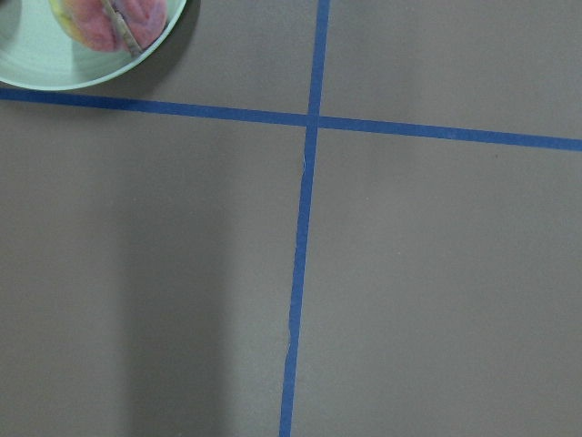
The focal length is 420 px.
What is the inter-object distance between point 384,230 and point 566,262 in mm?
173

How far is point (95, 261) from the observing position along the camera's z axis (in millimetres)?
371

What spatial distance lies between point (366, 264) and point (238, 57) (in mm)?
216

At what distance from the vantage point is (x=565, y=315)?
0.39 m

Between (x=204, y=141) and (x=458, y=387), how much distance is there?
0.32 metres

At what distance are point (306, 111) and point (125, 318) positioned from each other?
0.24 meters

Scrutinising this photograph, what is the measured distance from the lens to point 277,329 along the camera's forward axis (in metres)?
0.38

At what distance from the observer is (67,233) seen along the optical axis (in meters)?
0.37

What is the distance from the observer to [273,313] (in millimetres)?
378

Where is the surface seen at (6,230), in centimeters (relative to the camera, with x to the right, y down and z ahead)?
(-24.9, 1.2, 36.7)

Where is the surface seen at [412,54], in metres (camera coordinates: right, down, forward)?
(0.108, -0.144, 0.373)

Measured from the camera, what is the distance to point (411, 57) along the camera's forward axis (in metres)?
0.37

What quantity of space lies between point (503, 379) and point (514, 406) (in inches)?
1.12

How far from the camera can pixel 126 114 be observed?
367mm

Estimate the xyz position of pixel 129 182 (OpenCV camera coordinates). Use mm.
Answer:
(-142, -30, 369)

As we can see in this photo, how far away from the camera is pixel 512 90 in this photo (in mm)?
377

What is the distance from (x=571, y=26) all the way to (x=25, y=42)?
47.9cm

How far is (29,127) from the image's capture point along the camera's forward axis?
364mm
